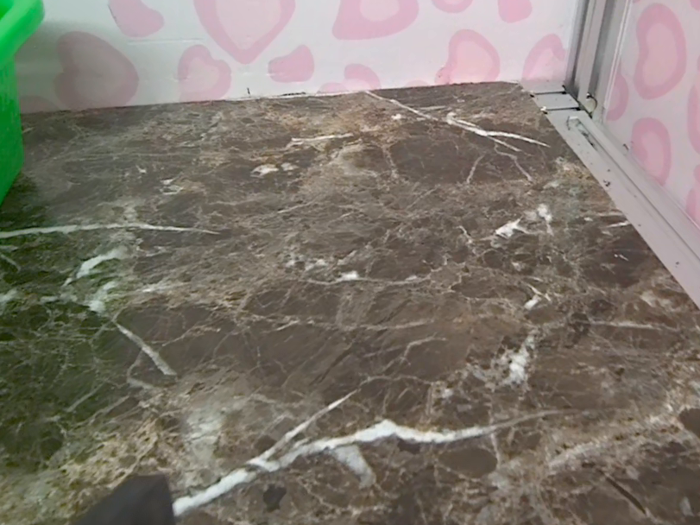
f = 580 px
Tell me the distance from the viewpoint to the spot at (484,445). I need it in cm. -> 23.5
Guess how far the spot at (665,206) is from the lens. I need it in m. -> 0.368
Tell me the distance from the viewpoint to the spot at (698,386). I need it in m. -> 0.246
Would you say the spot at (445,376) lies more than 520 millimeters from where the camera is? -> No
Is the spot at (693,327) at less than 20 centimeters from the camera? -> No
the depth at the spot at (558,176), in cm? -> 36.6
